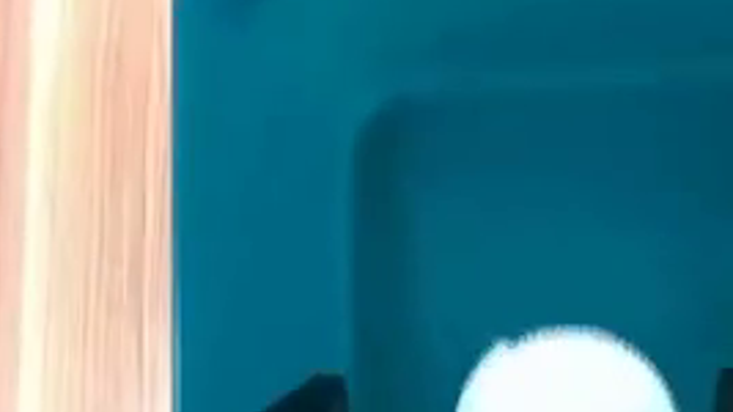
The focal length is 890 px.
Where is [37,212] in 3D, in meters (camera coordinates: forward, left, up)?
(0.183, 0.065, -0.002)

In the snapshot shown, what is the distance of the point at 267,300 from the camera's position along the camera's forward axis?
0.134m

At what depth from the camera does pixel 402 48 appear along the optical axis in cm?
16.4

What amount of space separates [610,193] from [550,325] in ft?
0.091

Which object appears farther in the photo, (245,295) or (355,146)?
(355,146)

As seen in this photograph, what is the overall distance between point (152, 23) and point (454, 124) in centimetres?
6.5

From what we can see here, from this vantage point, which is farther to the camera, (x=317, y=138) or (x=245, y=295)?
(x=317, y=138)

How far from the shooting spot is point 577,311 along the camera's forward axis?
0.537 feet

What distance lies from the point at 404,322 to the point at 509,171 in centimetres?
3.5

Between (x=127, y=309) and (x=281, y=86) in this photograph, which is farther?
(x=127, y=309)

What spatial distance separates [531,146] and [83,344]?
0.095m

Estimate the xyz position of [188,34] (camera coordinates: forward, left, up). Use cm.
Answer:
(11.5, 2.2, 2.1)

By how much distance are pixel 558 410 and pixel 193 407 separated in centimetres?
4.4

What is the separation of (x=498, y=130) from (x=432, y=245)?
0.026 meters

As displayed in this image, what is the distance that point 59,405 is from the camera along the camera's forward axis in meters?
0.176

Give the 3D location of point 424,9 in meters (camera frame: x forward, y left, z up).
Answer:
(0.152, -0.010, 0.033)

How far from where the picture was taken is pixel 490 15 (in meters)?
0.153

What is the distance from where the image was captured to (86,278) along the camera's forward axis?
0.179 metres

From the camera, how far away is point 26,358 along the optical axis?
0.179 meters

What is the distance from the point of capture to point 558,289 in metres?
0.165

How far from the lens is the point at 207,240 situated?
11.6 cm
